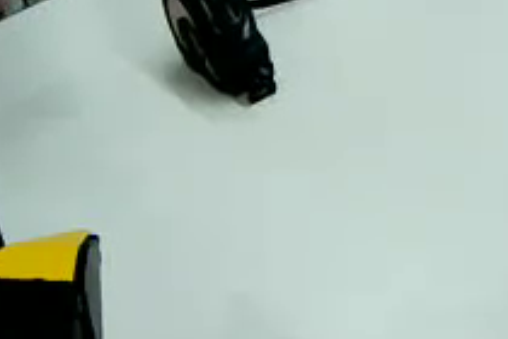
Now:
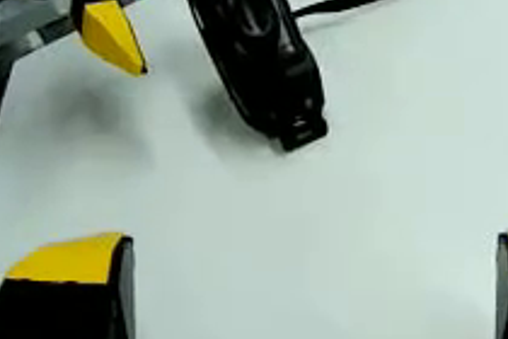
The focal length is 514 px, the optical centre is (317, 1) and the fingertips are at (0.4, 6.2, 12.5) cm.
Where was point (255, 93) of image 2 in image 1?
[225, 64]
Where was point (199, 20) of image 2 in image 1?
[178, 11]
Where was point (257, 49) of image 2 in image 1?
[229, 33]
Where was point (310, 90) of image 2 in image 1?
[263, 63]
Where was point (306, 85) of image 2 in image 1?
[260, 59]
